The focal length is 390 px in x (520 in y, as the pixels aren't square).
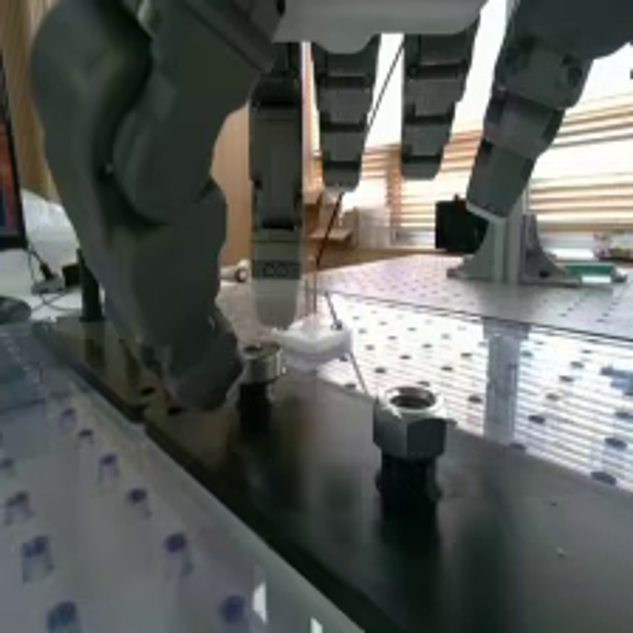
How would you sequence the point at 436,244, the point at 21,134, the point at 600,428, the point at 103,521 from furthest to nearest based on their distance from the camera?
the point at 436,244
the point at 21,134
the point at 600,428
the point at 103,521

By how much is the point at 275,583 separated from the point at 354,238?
3038 mm

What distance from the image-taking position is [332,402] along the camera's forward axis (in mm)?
152

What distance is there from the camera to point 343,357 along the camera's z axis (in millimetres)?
220

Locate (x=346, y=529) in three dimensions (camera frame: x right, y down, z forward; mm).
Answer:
(6, 38, 90)

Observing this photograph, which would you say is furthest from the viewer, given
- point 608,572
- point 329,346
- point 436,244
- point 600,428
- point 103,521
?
point 436,244

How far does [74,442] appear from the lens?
0.464ft

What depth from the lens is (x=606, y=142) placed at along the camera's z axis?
2.07 metres

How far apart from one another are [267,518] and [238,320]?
0.22m

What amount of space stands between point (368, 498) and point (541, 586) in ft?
0.13

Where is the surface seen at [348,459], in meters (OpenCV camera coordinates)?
(0.009, 0.033, 0.117)

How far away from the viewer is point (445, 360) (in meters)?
0.21

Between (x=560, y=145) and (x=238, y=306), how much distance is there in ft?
8.14

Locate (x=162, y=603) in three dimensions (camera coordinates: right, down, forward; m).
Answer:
(-0.034, 0.046, 0.081)

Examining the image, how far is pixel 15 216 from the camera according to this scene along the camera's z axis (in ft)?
2.60

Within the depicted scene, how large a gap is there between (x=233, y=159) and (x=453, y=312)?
2.83 meters

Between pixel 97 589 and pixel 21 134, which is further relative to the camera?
pixel 21 134

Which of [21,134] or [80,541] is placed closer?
[80,541]

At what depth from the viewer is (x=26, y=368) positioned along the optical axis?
0.21m

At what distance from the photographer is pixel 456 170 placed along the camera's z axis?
2.47 meters

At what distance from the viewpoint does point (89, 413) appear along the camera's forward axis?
16.2 cm

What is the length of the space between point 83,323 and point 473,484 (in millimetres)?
275

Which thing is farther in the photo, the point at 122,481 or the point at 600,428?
the point at 600,428
